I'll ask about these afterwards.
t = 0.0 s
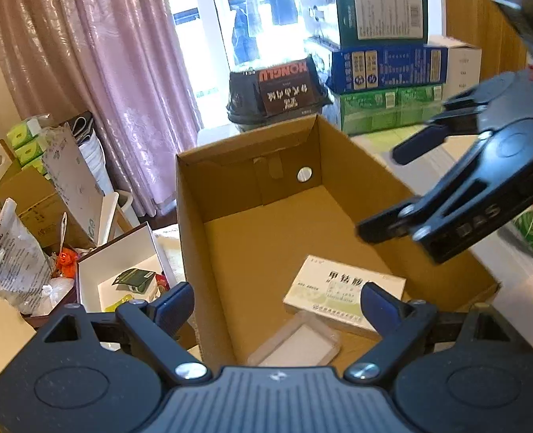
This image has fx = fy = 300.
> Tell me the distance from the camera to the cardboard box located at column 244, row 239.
Roughly 421 millimeters from the viewpoint.
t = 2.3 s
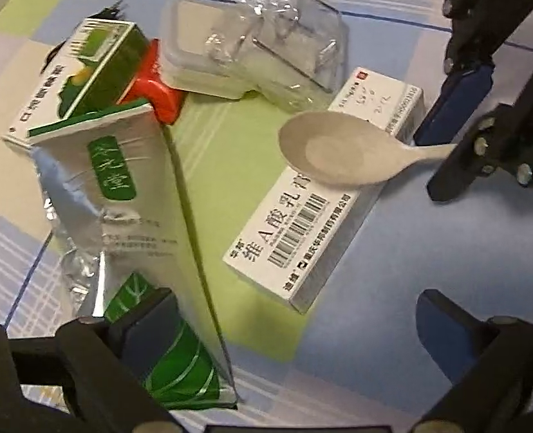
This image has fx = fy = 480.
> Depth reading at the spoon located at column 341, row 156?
I'd say 208 millimeters.
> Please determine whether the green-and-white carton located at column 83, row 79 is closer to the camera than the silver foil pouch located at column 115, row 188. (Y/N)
N
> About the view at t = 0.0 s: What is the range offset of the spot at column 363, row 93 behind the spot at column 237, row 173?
It's 108 millimeters farther away.
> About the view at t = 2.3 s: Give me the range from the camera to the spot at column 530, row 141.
152 millimeters, roughly.
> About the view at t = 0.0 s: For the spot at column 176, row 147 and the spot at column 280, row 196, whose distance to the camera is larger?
The spot at column 176, row 147 is deeper.
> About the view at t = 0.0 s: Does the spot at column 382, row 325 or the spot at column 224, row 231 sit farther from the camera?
I think the spot at column 224, row 231.
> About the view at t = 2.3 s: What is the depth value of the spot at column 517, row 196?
About 216 millimeters.
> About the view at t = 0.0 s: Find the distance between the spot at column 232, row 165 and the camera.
I'd estimate 411 millimeters.
